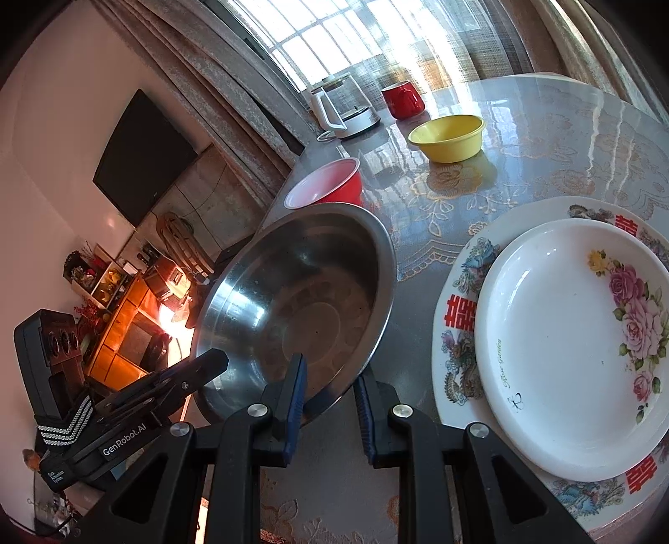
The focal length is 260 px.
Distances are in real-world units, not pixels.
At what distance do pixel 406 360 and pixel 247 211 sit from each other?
1504mm

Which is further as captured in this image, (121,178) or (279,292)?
(121,178)

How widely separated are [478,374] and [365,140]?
22.28 inches

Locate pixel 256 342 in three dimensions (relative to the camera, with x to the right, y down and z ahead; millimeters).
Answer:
(-62, 43, 209)

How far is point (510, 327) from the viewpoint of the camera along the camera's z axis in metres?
0.119

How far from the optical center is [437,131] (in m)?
0.312

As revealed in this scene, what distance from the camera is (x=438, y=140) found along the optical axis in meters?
0.319

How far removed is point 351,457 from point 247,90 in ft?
3.797

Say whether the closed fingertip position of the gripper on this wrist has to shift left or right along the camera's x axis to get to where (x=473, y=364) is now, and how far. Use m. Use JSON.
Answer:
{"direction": "right", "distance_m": 0.072}

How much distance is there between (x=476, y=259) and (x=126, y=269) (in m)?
2.993

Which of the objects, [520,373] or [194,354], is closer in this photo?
[520,373]

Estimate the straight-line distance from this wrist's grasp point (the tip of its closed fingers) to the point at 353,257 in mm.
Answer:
79

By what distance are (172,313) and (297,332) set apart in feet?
7.579

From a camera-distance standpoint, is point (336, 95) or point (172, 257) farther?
point (172, 257)

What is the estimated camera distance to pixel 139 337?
7.583ft

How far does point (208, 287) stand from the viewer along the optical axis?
159.1 cm

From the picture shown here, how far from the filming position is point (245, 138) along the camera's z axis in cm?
100.3

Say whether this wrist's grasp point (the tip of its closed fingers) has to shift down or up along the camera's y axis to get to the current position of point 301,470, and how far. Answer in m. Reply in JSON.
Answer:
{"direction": "down", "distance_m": 0.094}

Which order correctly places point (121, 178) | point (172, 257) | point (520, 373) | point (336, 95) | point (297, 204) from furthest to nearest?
point (172, 257) > point (121, 178) > point (336, 95) > point (297, 204) > point (520, 373)

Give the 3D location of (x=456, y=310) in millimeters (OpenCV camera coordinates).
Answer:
(71, 11, 130)

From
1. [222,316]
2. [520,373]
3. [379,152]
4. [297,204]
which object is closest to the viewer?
[520,373]

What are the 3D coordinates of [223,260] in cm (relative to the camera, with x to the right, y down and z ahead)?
(-70.4, -20.4, 159.7)

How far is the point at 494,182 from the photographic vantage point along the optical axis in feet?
0.735

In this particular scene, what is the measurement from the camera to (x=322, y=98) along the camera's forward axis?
488mm

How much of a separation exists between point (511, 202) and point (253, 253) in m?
0.251

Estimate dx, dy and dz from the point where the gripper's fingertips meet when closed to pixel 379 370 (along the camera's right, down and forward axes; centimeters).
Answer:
(3.5, 2.0, 4.7)

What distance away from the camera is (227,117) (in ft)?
2.975
